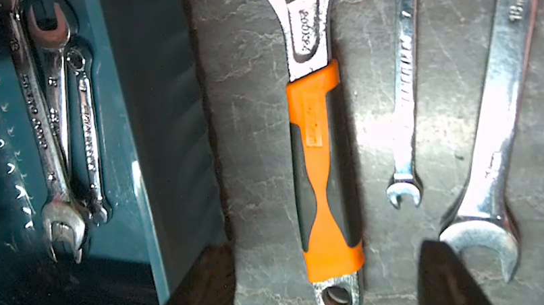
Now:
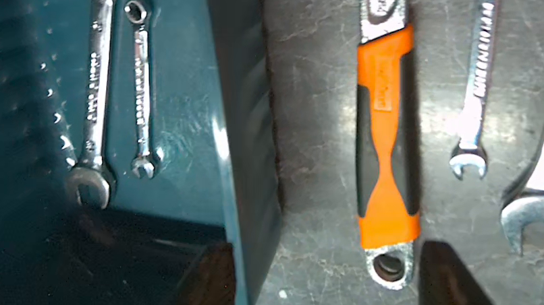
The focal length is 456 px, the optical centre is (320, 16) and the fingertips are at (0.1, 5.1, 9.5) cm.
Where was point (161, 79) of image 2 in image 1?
[107, 124]
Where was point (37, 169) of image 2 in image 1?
out of view
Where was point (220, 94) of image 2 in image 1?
[134, 144]
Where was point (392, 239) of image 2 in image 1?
[337, 271]
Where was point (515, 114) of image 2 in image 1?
[443, 142]
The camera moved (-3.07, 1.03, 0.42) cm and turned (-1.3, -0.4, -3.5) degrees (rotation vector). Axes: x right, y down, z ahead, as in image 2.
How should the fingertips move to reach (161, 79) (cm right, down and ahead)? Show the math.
In image 1: (107, 124)
Lens distortion: small
With the camera's turn undone = (107, 124) rotated by (1.3, 0.4, 3.5) degrees = (106, 100)
Parallax in x = 106 - 161 = -55 px
Pixels from centre = 106 - 320 = -214 px
Depth = (focal length * move right - pixels from centre * move ahead) / parallax = (456 * (-3.07) - (-214) * 0.42) / (-55) = (-1399.92 - (-89.88)) / (-55) = -1310.04 / (-55) = 23.8 cm
Right of the camera ~ -8.3 cm
Down from the camera ~ 3.1 cm
Offset = (right, down, depth) - fingertips = (-8.3, 3.1, 23.8) - (0.1, 5.1, 9.5) = (-8.4, -2.0, 14.3) cm
Between the fingers? no
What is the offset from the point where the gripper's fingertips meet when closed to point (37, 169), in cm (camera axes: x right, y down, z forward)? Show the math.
In image 1: out of view, so can't triangulate
Depth by eye ~ 26.3 cm
Right of the camera ~ -16.4 cm
Down from the camera ~ 8.3 cm
Offset = (right, down, depth) - fingertips = (-16.4, 8.3, 26.3) - (0.1, 5.1, 9.5) = (-16.5, 3.2, 16.8) cm
Between the fingers? no
